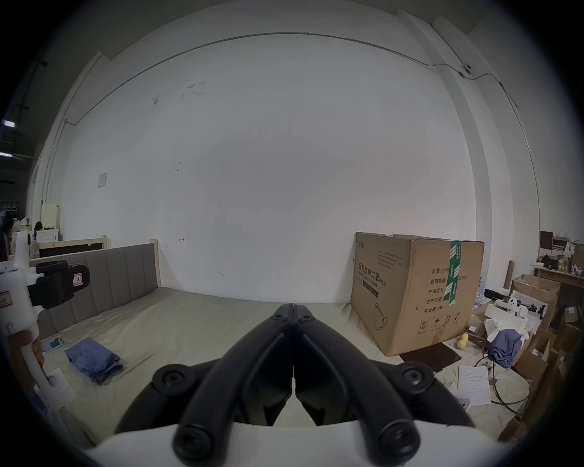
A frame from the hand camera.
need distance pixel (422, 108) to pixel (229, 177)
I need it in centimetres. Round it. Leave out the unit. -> 185
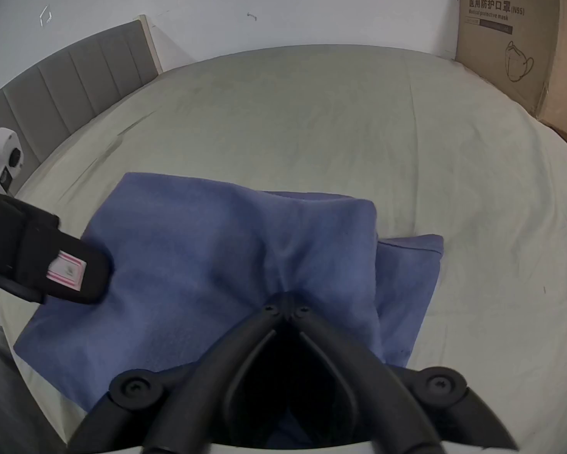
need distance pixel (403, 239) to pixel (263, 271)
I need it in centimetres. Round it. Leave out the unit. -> 9
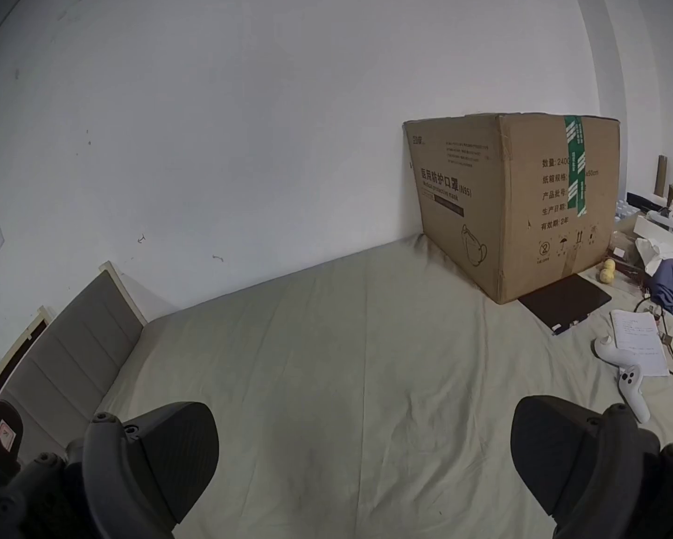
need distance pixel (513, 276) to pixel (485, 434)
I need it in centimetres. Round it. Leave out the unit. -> 42
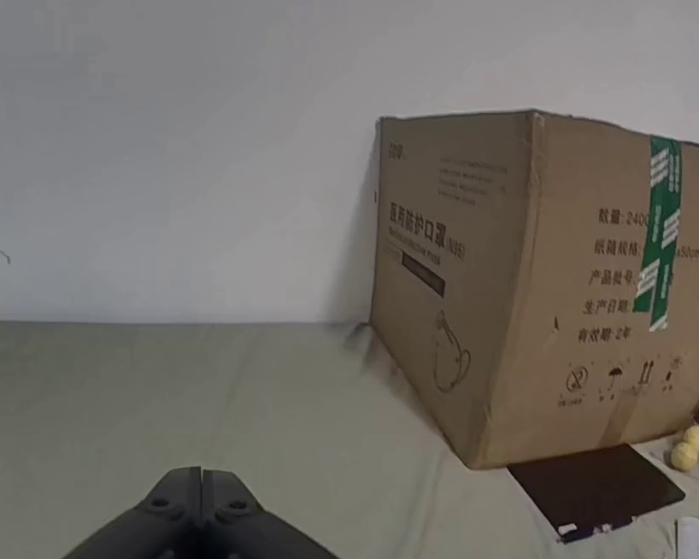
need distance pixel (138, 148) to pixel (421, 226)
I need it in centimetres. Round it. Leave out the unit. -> 64
